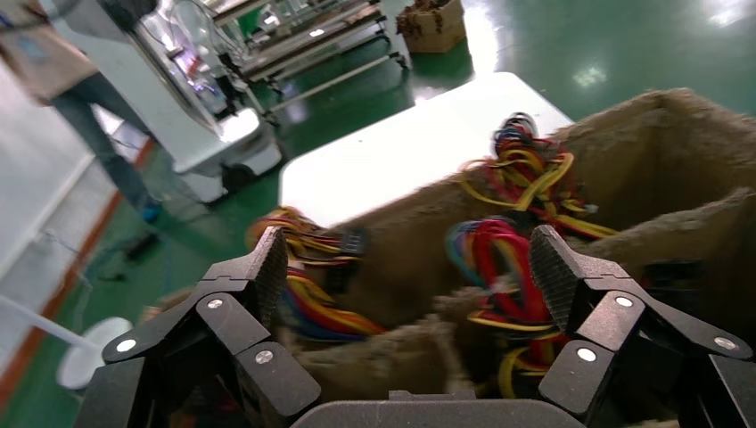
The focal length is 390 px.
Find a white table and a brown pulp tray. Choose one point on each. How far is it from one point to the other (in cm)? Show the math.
White table: pixel (401, 156), depth ≈ 81.3 cm
Brown pulp tray: pixel (677, 134), depth ≈ 25.0 cm
Gap across the image ≈ 16.6 cm
Depth gap = 81.3 − 25.0 = 56.3 cm
Straight-line distance = √(gap across the image² + depth gap²) = √(16.6² + 56.3²) = 58.7 cm
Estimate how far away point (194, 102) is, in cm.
230.3
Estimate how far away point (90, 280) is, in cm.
252.3
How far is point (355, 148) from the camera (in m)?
0.90
